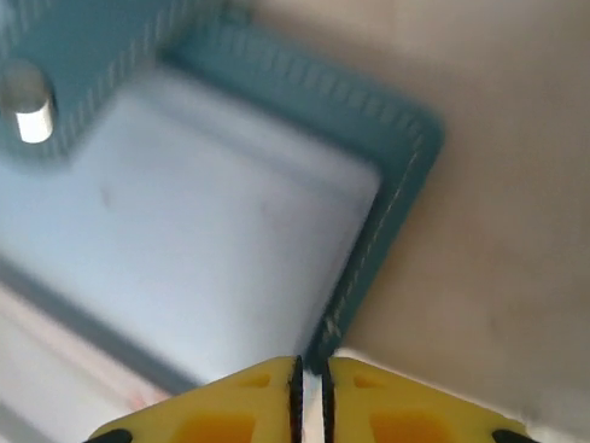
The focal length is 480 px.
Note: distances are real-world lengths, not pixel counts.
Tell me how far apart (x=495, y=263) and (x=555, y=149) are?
0.88 inches

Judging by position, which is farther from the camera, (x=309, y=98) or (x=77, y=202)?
(x=77, y=202)

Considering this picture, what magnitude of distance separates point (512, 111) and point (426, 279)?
34 mm

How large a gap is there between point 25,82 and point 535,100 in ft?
0.300

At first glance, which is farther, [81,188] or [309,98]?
[81,188]

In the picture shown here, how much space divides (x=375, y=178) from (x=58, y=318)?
3.45 inches

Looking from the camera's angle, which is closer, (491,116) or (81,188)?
(491,116)

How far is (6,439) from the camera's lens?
0.151 m

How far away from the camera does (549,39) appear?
0.070m

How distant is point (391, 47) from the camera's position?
79 mm

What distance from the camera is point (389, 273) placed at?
93 mm

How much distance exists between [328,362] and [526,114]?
0.054 metres

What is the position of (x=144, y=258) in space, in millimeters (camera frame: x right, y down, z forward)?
(-33, 8, 104)

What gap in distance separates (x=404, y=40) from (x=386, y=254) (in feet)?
0.127

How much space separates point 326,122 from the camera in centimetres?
8.4

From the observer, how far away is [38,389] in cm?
13.4

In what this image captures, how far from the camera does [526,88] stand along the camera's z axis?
7.3 centimetres

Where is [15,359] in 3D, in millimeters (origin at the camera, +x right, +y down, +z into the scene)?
(-76, 38, 133)

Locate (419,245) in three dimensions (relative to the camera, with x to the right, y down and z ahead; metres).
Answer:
(0.023, 0.004, 0.089)

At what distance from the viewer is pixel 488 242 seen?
0.083 meters

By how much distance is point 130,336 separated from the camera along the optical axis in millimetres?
112
